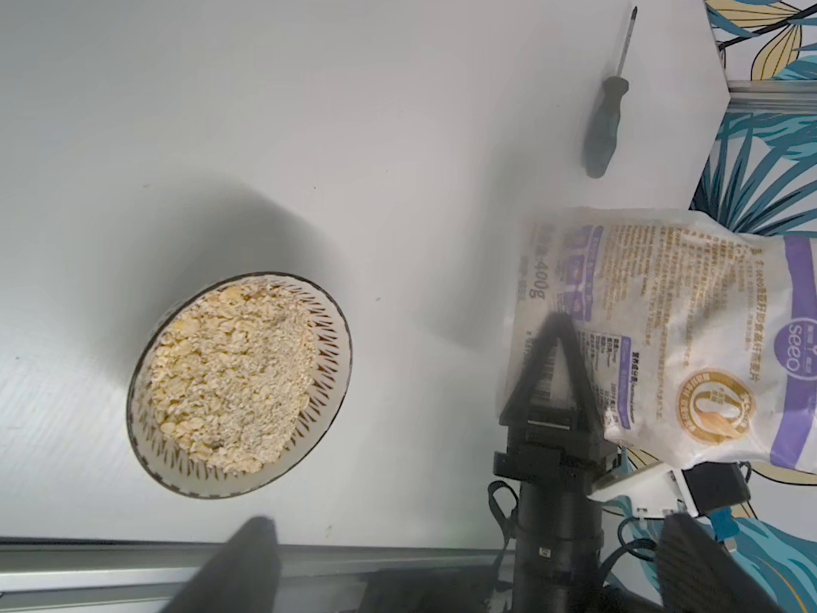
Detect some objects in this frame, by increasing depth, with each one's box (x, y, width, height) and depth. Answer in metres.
1. rolled oats: [147, 279, 170, 195], 0.265 m
2. screwdriver: [581, 7, 57, 171], 0.522 m

